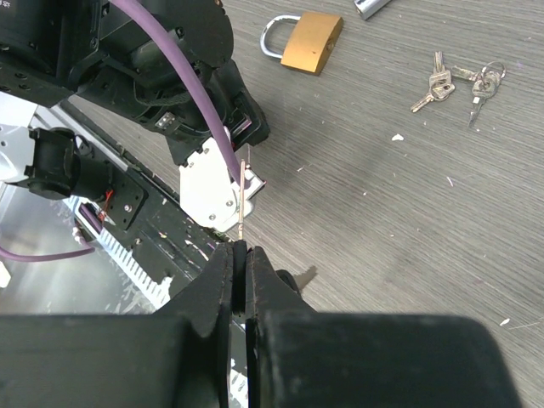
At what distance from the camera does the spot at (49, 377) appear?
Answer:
29 mm
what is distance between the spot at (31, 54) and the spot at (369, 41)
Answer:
329 mm
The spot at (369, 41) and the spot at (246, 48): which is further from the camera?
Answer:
the spot at (246, 48)
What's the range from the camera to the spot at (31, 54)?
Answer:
190 mm
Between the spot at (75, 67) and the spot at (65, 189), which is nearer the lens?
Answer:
the spot at (75, 67)
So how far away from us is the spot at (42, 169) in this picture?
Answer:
445 mm
